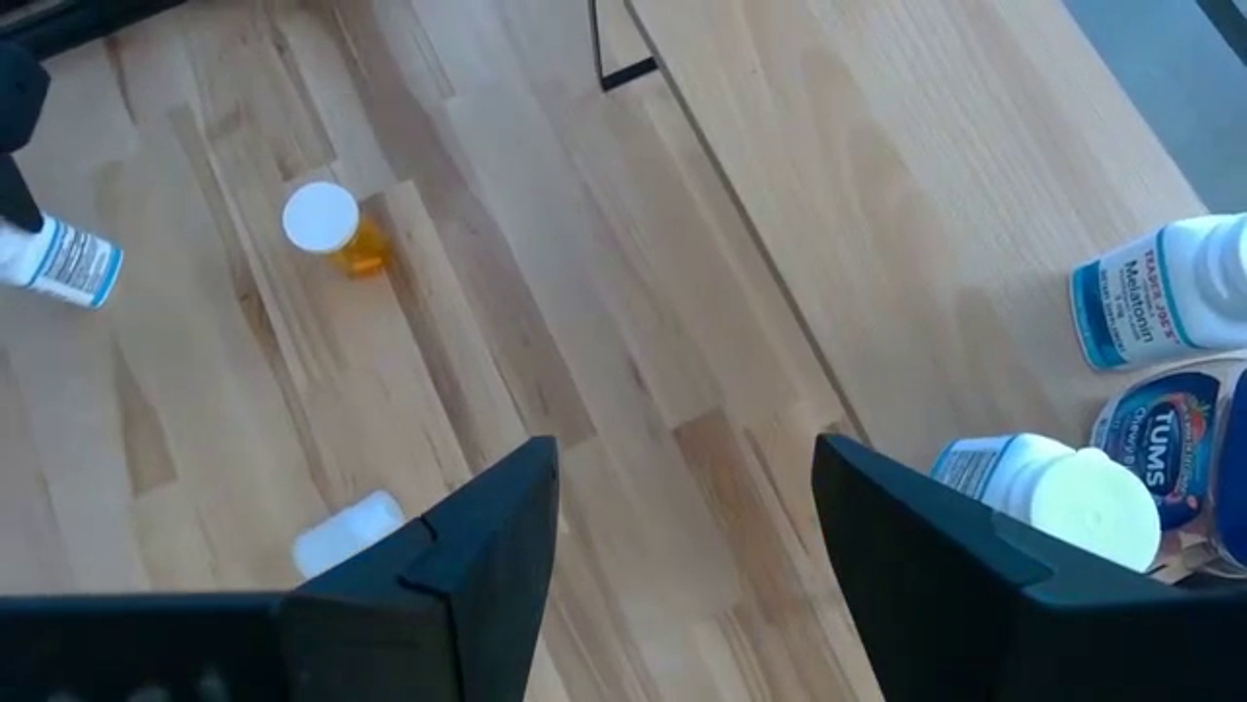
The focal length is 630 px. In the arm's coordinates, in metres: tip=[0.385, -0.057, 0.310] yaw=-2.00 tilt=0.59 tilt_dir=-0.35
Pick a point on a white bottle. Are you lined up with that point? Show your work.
White bottle: at (1158, 293)
Going straight down, the gripper lands at: (674, 490)
Offset right in the image ≈ 0.181 m
Offset up in the image ≈ 0.071 m
Image right, in the arm's axes = (cos(yaw), sin(yaw)) = (cos(-2.00), sin(-2.00)) = (-0.416, -0.909)
Image up, in the arm's axes = (-sin(yaw), cos(yaw)) = (0.909, -0.416)
Move = offset right × image right + offset up × image up = 0.181 × (-0.416, -0.909) + 0.071 × (0.909, -0.416) = (-0.011, -0.194) m
New position = tip + move = (0.385, -0.057) + (-0.011, -0.194) = (0.374, -0.251) m
Length of the move = √((-0.011)² + (-0.194)²) = 0.194 m
Lined up (within 0.02 m)? 0.194 ≥ 0.02, so no
